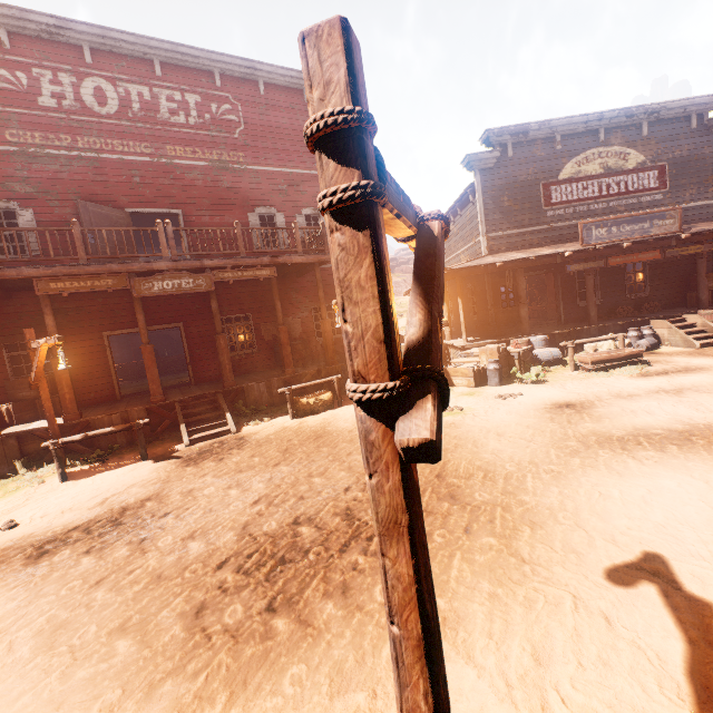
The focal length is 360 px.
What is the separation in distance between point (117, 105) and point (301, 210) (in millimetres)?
6848

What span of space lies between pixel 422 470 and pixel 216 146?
14.0 meters

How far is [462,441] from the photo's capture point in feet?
21.5

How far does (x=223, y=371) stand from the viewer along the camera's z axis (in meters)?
11.1

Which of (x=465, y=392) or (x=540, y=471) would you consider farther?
(x=465, y=392)

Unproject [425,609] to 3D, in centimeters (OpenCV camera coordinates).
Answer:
(25, 93, 131)

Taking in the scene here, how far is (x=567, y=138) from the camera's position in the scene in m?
14.0

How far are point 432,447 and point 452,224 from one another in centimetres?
1891

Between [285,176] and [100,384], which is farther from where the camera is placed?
[285,176]

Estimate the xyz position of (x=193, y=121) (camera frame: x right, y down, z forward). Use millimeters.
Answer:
(-5984, -8598, 13070)

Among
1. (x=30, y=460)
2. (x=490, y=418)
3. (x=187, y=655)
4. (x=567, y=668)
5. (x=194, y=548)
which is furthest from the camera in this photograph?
(x=30, y=460)

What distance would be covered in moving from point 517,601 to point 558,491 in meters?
1.96

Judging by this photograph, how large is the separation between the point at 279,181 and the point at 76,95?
6727 mm

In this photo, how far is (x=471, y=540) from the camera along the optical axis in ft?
12.5

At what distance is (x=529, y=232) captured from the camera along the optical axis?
14.4 m

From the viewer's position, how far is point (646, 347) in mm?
11859

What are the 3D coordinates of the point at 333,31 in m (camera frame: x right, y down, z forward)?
(-0.07, -0.97, 1.07)

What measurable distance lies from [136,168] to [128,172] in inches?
11.1

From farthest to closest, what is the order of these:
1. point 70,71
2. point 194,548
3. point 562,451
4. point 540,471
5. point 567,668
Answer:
point 70,71 > point 562,451 > point 540,471 > point 194,548 > point 567,668

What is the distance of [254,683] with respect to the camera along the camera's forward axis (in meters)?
2.61

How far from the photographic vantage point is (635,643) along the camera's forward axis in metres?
2.47

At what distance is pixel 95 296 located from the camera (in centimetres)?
1170
